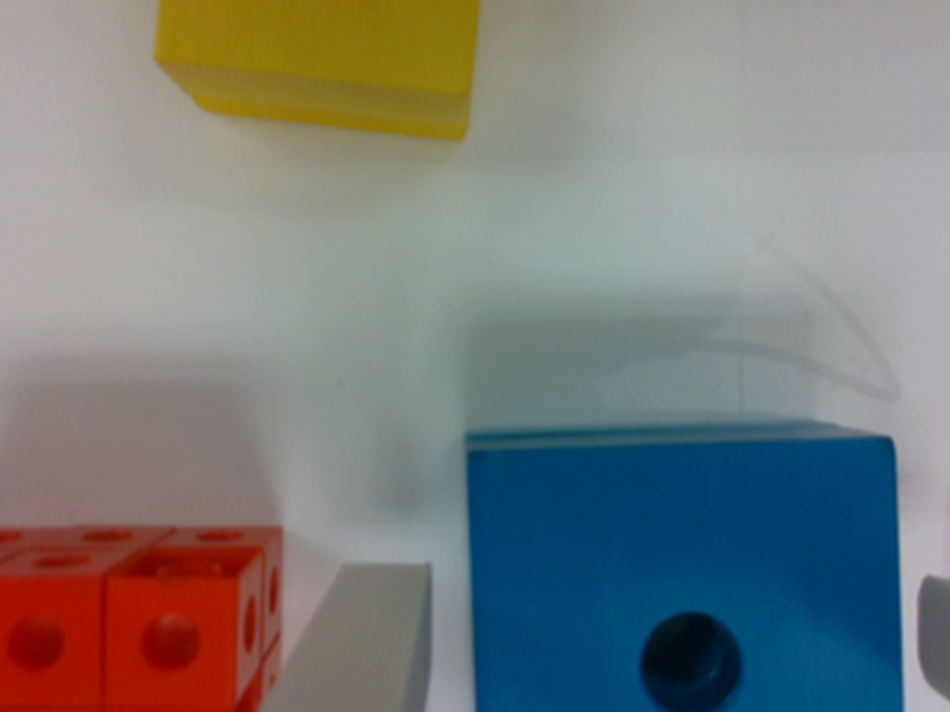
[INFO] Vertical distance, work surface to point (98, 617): 3.5 centimetres
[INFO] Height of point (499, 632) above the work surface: 3.0 centimetres
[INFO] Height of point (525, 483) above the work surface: 3.0 centimetres
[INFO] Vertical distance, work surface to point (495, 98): 0.0 centimetres
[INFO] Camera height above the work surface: 16.6 centimetres
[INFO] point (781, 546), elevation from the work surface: 3.0 centimetres
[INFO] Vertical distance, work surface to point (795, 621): 3.0 centimetres
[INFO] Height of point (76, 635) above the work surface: 3.6 centimetres
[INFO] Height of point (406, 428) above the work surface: 0.0 centimetres
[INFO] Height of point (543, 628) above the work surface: 3.0 centimetres
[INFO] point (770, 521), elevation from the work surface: 3.0 centimetres
